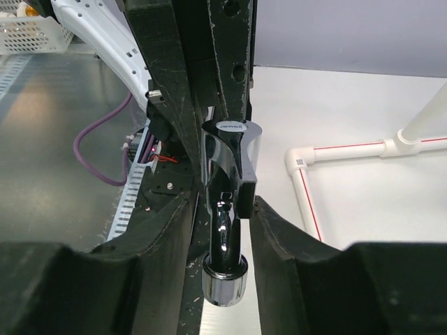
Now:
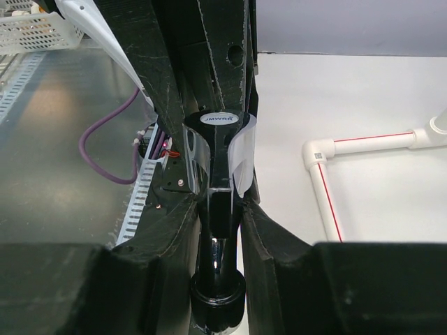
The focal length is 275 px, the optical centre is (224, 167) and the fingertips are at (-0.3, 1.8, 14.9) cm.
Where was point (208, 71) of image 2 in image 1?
[214, 85]
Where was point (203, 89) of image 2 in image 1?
[209, 99]
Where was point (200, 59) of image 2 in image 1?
[207, 74]
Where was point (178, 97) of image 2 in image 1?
[191, 105]
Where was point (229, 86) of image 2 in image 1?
[232, 98]
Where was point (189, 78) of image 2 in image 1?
[197, 89]
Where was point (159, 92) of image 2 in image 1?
[175, 100]
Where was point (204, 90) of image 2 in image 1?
[209, 100]
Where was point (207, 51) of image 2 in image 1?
[215, 69]
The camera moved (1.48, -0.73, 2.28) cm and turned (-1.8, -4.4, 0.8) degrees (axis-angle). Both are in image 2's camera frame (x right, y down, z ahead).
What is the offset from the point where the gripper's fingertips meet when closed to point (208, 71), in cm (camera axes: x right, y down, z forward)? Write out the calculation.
Match in image 1: (214, 85)
Lens distortion: small
Without the rotation = (214, 85) rotated by (1.8, 4.4, -0.8) degrees = (234, 75)
Parallax in x = 234 - 208 = 26 px
Pixels from centre = 234 - 224 = 10 px
Depth = (focal length * move right - pixels from centre * move ahead) / parallax = (275 * 1.48 - 10 * 2.28) / 26 = (407 - 22.8) / 26 = 384.2 / 26 = 14.8 cm
Right of the camera = (x - centre x) * depth / focal length = (208 - 224) * 14.8 / 275 = -0.9 cm
Down from the camera = (y - centre y) * depth / focal length = (71 - 167) * 14.8 / 275 = -5.2 cm
From the fingertips = (right, down, depth) - fingertips = (-0.9, -5.2, 14.8) - (-0.3, 1.8, 14.9) = (-0.6, -7.0, -0.1) cm
Would closing now pinch that exact spot? no
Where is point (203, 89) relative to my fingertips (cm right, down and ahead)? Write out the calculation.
Match in image 1: (209, 99)
Lens distortion: small
Without the rotation = (209, 99) rotated by (1.8, 4.4, -0.8) degrees = (229, 90)
Parallax in x = 229 - 203 = 26 px
Pixels from centre = 229 - 224 = 5 px
Depth = (focal length * move right - pixels from centre * move ahead) / parallax = (275 * 1.48 - 5 * 2.28) / 26 = (407 - 11.4) / 26 = 395.6 / 26 = 15.2 cm
Right of the camera = (x - centre x) * depth / focal length = (203 - 224) * 15.2 / 275 = -1.2 cm
Down from the camera = (y - centre y) * depth / focal length = (89 - 167) * 15.2 / 275 = -4.3 cm
From the fingertips = (right, down, depth) - fingertips = (-1.2, -4.3, 15.2) - (-0.3, 1.8, 14.9) = (-0.9, -6.1, 0.3) cm
Would closing now pinch that exact spot? no
